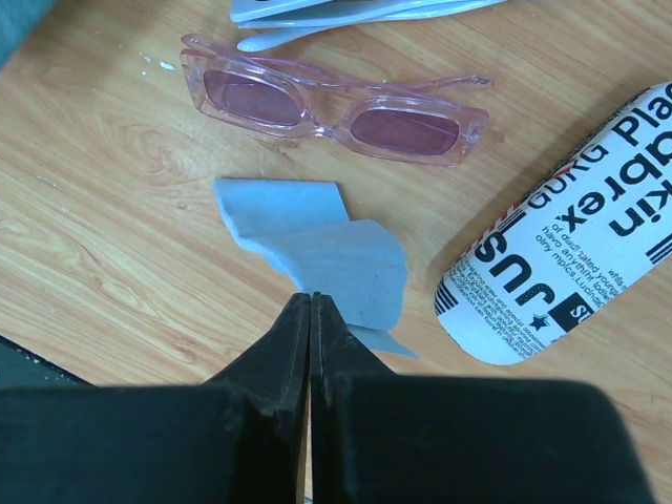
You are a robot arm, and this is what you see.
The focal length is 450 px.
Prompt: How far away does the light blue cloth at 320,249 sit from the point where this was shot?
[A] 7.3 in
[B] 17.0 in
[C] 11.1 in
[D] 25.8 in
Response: [A]

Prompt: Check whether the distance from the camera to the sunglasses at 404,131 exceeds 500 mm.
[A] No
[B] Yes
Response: [A]

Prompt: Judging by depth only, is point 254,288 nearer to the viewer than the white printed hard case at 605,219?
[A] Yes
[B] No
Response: [B]

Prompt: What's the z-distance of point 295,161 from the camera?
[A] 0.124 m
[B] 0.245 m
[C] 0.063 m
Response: [B]

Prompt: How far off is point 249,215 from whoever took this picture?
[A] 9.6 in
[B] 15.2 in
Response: [A]

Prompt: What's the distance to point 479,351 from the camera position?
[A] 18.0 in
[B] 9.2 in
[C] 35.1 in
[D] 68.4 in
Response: [B]

